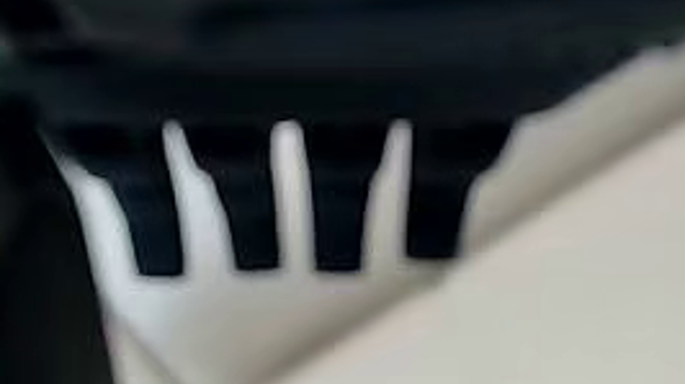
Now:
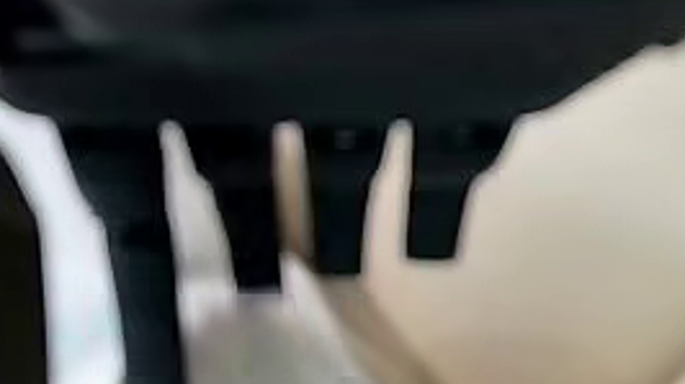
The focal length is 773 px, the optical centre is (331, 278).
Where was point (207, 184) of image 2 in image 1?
on the gripper
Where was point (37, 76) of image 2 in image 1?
on the gripper
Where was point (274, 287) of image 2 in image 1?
on the gripper
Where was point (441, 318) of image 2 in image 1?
hidden
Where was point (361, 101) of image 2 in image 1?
on the gripper
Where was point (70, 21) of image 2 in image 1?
on the gripper
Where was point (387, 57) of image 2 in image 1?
on the gripper
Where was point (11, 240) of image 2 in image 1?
on the gripper
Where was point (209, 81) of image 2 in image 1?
on the gripper
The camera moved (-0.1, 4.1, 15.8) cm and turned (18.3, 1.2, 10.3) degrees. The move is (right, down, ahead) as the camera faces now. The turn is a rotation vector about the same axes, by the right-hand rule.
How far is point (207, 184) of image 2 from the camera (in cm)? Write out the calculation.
Match in image 1: it moves with the camera, so can't triangulate
Depth ≈ 11.6 cm
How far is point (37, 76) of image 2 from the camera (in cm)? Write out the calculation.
Match in image 1: it moves with the camera, so can't triangulate
Depth ≈ 6.8 cm
